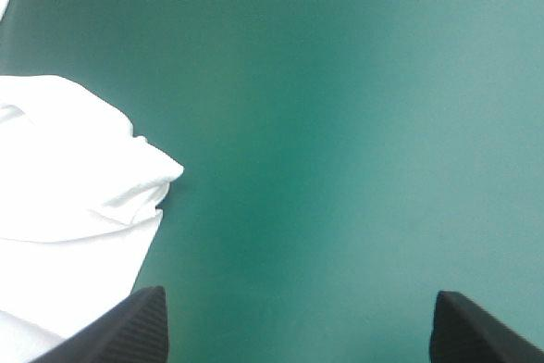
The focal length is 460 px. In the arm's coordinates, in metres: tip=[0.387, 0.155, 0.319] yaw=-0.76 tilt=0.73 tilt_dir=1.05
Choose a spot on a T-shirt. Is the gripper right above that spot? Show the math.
T-shirt: at (66, 204)
Spot straight below the gripper: (360, 349)
Error right in the picture ≈ -0.253 m
Error up in the picture ≈ 0.120 m
Picture right, in the arm's axes = (cos(yaw), sin(yaw)) = (cos(-0.76), sin(-0.76)) = (0.725, -0.689)
Picture up, in the arm's axes = (-sin(yaw), cos(yaw)) = (0.689, 0.725)
Move = error right × picture right + error up × picture up = -0.253 × (0.725, -0.689) + 0.120 × (0.689, 0.725) = (-0.101, 0.261) m
Goal = tip + move = (0.387, 0.155) + (-0.101, 0.261) = (0.286, 0.416) m
Distance to move = √((-0.101)² + 0.261²) = 0.280 m
Lined up (within 0.02 m)? 0.280 ≥ 0.02, so no
